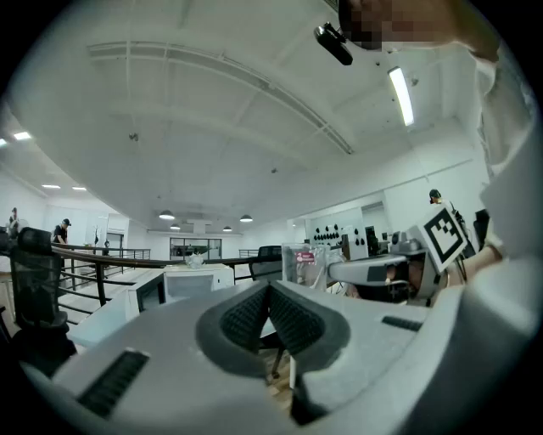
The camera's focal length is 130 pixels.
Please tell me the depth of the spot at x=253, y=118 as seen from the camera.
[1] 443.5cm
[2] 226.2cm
[2] 226.2cm

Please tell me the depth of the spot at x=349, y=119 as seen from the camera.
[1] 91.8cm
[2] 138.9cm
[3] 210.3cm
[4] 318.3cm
[3] 210.3cm

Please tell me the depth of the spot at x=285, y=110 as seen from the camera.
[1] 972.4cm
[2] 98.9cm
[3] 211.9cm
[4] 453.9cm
[3] 211.9cm

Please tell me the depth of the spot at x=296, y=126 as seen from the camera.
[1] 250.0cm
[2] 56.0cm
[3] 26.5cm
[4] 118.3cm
[1] 250.0cm

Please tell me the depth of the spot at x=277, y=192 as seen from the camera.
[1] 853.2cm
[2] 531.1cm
[2] 531.1cm

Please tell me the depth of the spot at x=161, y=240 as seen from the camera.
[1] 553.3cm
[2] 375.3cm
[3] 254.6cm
[1] 553.3cm

